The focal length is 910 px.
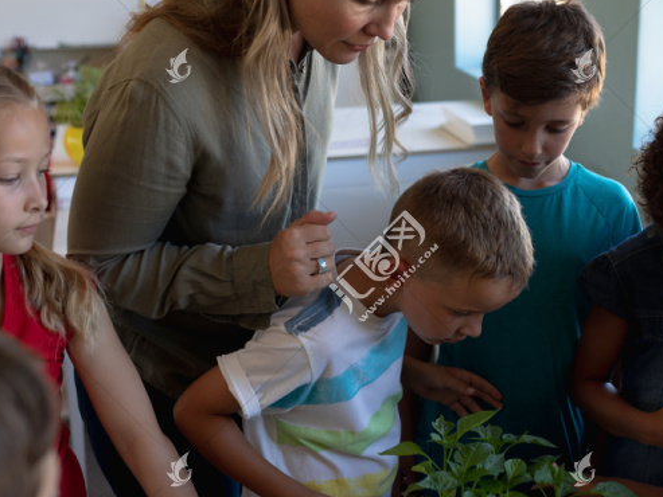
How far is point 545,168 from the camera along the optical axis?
1690 millimetres

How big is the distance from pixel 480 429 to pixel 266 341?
14.1 inches

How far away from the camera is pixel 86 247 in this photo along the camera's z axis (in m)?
1.44

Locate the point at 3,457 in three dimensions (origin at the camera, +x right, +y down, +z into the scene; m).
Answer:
(-0.23, 0.15, 0.65)

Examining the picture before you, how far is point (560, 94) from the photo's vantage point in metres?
1.59

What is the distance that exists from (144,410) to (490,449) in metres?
0.57

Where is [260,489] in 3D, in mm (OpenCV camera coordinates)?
(-107, 364, 1374)

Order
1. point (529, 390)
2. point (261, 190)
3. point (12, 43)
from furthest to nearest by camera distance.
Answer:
point (12, 43) → point (529, 390) → point (261, 190)

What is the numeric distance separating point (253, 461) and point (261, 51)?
0.61 meters

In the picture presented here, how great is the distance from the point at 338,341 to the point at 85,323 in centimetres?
39

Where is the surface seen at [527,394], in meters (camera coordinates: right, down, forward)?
(0.36, 0.27, 1.66)

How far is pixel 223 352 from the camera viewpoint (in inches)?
62.1

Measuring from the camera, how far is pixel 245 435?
1444mm

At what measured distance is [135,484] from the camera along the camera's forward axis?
1585 millimetres

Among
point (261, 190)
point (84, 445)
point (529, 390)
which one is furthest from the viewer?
point (84, 445)

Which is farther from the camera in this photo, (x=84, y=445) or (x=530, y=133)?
(x=84, y=445)

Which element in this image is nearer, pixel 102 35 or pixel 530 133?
pixel 530 133

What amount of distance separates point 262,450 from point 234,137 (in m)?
0.49

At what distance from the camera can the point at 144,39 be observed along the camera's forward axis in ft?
4.41

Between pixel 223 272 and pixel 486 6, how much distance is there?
11.0 feet

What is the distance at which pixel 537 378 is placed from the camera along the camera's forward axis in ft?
5.42

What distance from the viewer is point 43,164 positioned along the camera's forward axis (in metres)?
1.42

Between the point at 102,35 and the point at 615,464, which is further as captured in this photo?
the point at 102,35
